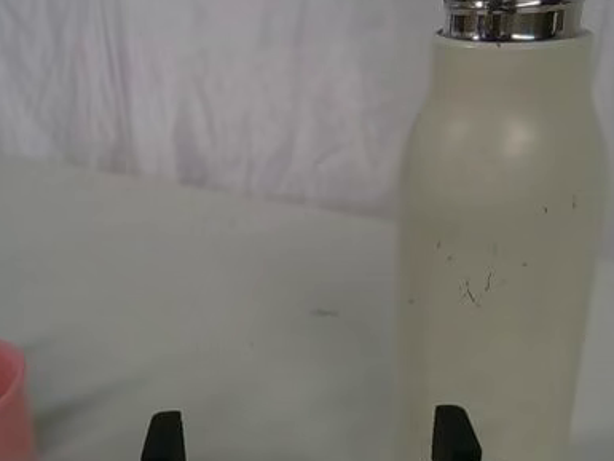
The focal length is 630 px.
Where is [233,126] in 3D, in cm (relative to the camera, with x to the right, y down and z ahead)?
(-8.1, -11.4, 69.1)

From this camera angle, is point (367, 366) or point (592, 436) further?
point (367, 366)

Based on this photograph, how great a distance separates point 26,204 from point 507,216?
1.982 ft

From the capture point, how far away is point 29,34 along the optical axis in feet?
2.613

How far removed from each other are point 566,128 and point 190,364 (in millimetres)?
285

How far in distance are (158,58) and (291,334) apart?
42.3 cm

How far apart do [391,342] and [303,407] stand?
83 millimetres

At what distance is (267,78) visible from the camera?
0.647 m

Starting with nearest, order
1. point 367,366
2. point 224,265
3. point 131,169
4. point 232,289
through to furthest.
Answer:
point 367,366 → point 232,289 → point 224,265 → point 131,169

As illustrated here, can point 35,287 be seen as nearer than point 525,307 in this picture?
No

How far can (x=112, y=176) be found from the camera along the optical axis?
733mm

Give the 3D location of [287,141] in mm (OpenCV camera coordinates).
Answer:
(-21, -94, 663)

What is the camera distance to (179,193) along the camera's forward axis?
674mm

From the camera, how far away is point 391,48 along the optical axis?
56.7cm

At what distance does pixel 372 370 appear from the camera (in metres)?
0.377

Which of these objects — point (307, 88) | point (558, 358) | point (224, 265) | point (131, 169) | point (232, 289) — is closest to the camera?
point (558, 358)

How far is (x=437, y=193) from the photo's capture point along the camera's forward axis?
7.70 inches

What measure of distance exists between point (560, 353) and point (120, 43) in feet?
2.166

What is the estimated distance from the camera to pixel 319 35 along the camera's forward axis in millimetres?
599

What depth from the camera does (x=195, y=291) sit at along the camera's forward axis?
47.6 cm

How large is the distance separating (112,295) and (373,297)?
7.79 inches

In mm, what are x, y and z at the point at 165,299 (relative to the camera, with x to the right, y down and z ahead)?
(-106, 51, 467)

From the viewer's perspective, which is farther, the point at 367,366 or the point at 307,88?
the point at 307,88
